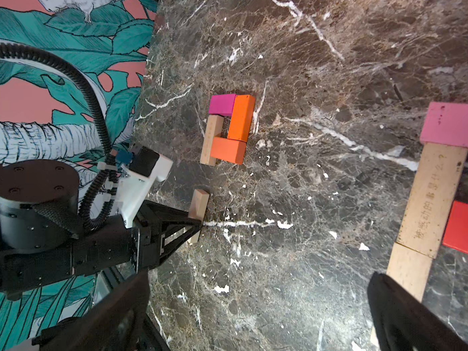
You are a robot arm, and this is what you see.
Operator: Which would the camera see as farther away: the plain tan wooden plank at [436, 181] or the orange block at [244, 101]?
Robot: orange block
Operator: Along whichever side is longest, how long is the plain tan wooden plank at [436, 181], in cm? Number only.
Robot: 7.4
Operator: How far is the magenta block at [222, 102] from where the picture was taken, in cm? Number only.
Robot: 34.8
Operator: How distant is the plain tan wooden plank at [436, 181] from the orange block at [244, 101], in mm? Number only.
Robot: 230
